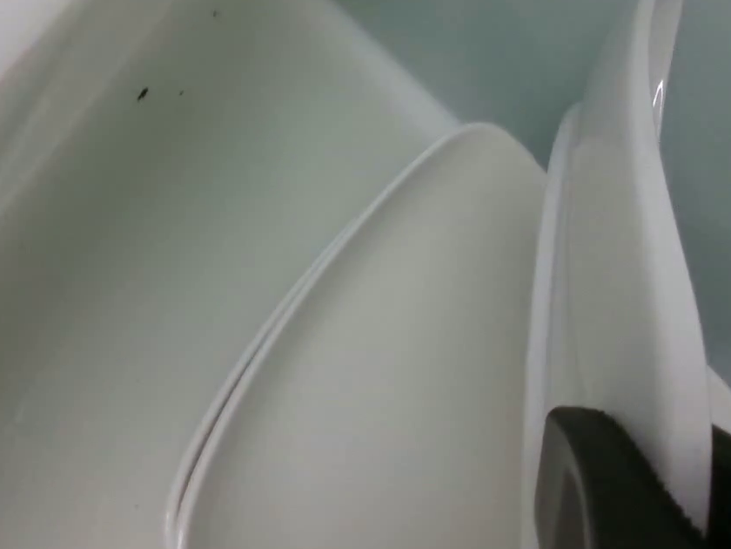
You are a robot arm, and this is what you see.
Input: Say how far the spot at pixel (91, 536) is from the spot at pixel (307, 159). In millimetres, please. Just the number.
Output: 158
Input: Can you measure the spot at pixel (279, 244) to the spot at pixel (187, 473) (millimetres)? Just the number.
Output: 91
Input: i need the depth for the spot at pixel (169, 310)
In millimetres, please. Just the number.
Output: 263
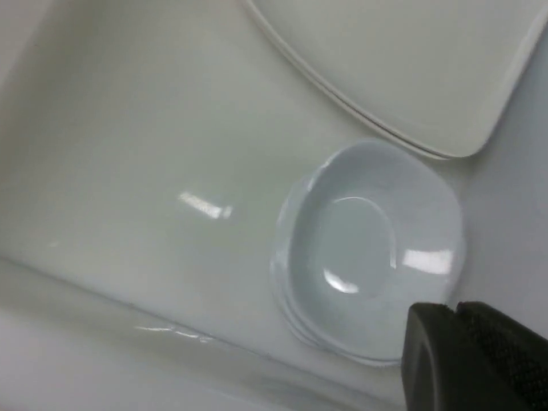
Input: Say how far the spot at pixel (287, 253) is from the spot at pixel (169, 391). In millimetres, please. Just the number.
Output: 145
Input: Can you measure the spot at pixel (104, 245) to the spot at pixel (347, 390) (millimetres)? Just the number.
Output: 200
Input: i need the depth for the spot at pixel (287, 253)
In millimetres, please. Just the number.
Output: 315
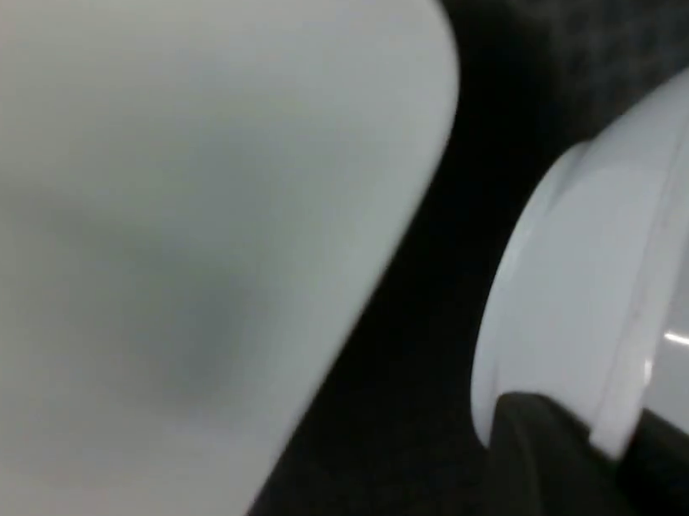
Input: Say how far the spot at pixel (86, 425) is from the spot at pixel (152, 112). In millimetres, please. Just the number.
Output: 93
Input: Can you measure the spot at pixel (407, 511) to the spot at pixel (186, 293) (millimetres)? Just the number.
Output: 105
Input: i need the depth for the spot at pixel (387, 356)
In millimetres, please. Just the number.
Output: 227
